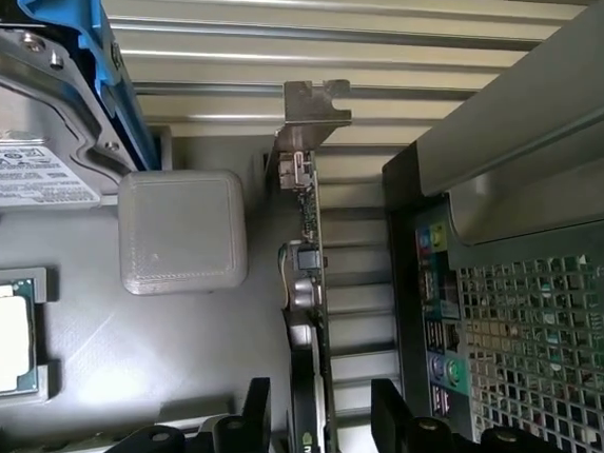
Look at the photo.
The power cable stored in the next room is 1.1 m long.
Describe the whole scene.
Several computer parts and a grey case with rounded corners sit on a grey metal surface beside ridged metal slats. A drive in a blue and silver holder is at the top left, a circuit board with a metal bracket stands in the middle, and a computer with coloured ports and a mesh panel is on the right. Black gripper fingers show at the bottom edge.

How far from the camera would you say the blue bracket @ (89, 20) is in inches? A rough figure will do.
3 inches

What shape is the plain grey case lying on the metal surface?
It is a square with rounded corners.

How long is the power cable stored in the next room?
1.1 m

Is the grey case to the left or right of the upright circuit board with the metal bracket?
Left

